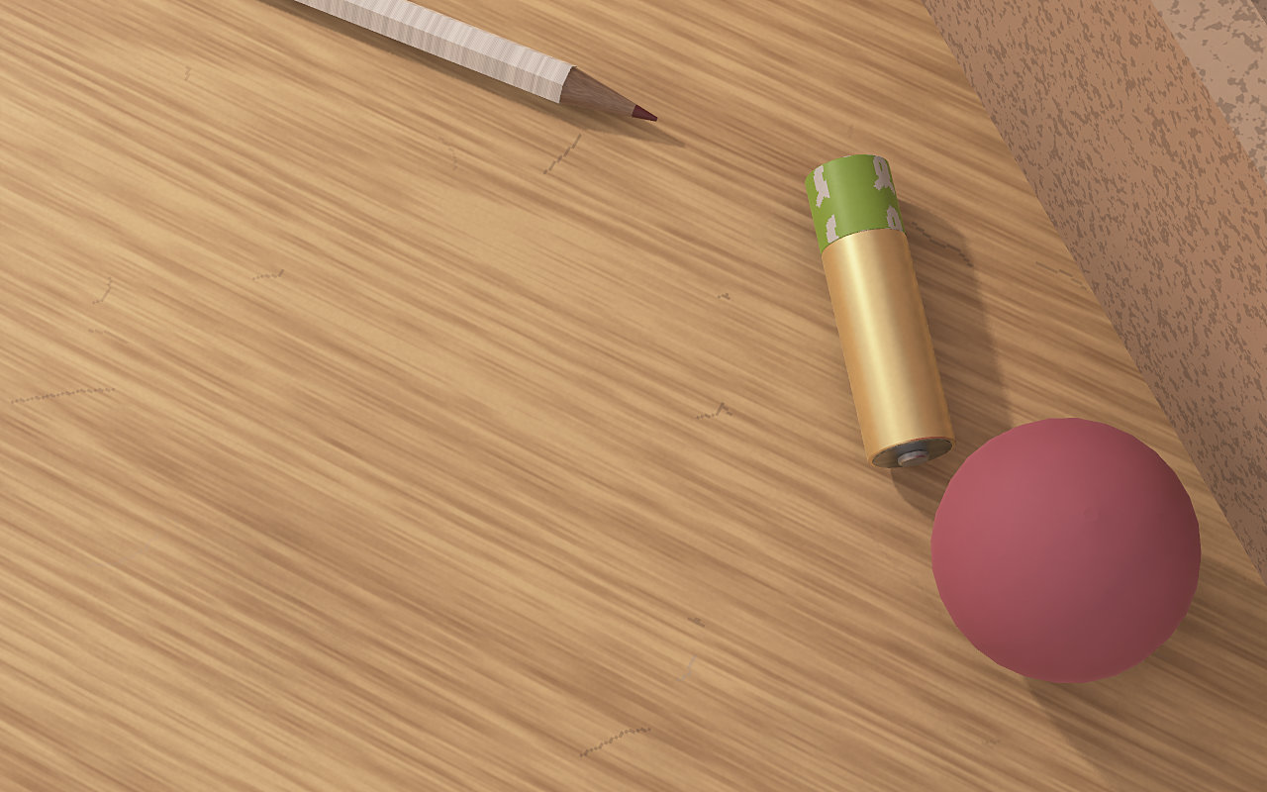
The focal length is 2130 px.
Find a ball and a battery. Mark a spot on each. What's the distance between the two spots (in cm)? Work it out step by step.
Ball: at (1060, 561), depth ~ 30.2 cm
Battery: at (879, 312), depth ~ 34.0 cm
Gap across the image ~ 4.2 cm
Depth gap = 34.0 - 30.2 = 3.8 cm
Distance = sqrt(gap across the image**2 + depth gap**2) = sqrt(4.2**2 + 3.8**2) = 5.7 cm
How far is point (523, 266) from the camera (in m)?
0.358
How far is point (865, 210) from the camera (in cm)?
34.5
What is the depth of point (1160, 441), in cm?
34.8
